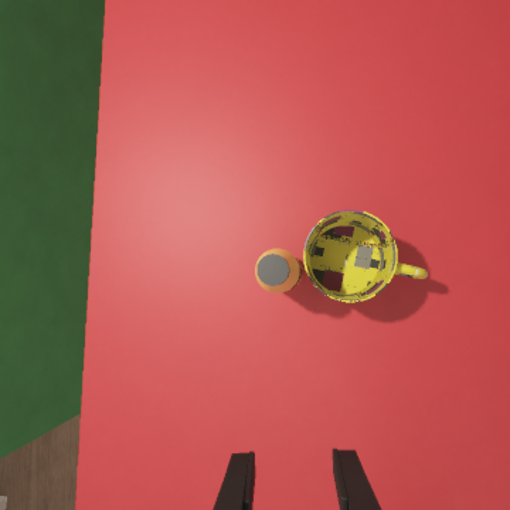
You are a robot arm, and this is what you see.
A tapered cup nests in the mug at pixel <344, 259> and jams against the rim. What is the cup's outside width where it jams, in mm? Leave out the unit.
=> 91
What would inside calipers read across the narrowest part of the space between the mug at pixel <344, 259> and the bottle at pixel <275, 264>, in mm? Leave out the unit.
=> 6
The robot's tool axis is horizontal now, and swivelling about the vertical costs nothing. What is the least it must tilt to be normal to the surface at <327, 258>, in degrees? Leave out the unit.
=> 90
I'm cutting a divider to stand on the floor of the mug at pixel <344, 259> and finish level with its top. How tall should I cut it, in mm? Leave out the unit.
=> 90
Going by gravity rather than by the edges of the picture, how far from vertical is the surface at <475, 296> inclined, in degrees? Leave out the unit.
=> 90
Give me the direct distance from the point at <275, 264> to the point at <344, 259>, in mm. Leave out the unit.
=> 152
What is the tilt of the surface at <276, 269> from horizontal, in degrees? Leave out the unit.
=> 0
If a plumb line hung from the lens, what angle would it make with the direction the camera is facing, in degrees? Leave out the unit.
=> 9
